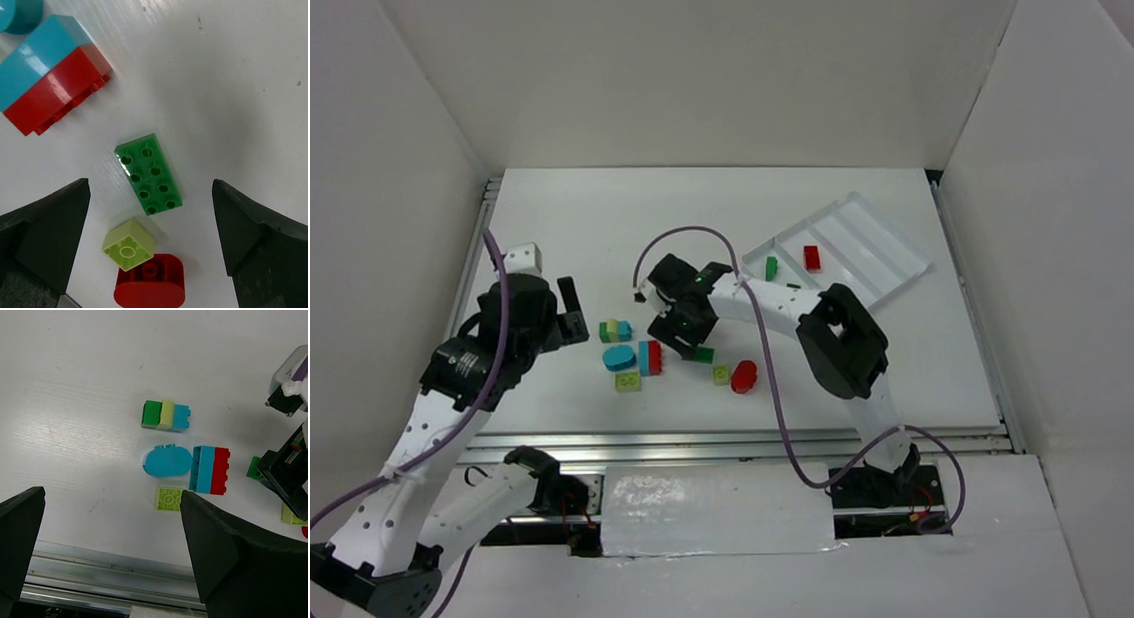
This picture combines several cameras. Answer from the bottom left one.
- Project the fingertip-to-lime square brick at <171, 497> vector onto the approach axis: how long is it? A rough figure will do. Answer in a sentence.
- In the pointing direction, the distance still to close between the jaws and the lime square brick at <171, 497> is 0.10 m.
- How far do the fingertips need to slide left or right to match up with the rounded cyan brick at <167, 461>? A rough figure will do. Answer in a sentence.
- The left-right offset of the rounded cyan brick at <167, 461> with respect to the end effector is 0.07 m to the right.
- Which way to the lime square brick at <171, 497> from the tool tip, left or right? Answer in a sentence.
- In this image, the lime square brick at <171, 497> sits on the gripper's right.
